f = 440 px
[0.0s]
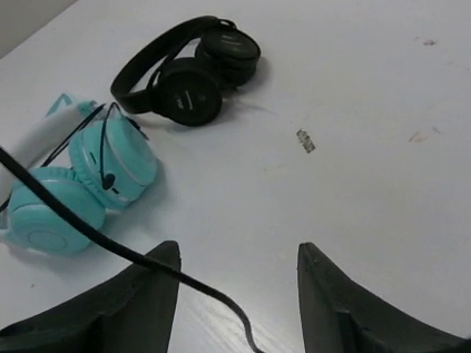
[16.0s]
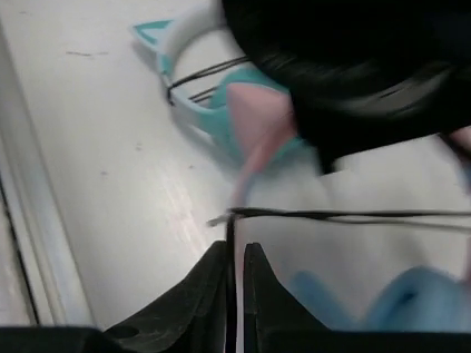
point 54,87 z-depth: 0.436m.
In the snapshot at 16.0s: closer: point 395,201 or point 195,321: Point 195,321.
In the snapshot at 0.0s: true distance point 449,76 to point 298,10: 0.212m.
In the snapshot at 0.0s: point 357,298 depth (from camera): 0.092m.
